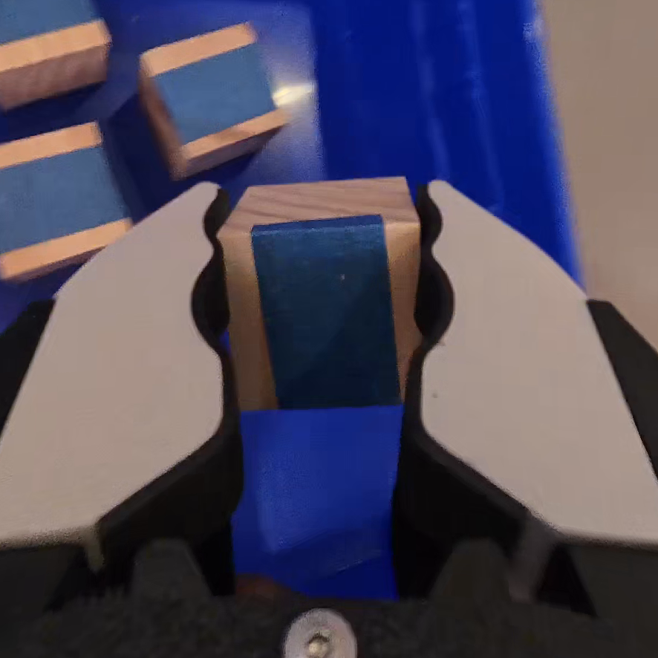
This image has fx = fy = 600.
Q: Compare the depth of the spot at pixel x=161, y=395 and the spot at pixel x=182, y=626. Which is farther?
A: spot at pixel x=161, y=395
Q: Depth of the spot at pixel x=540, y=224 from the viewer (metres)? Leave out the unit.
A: 0.181
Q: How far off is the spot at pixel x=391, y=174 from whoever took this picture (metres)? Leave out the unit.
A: 0.244
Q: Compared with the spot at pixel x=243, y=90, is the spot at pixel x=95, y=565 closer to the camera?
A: Yes
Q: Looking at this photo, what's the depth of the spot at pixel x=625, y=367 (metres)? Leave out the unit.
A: 0.082
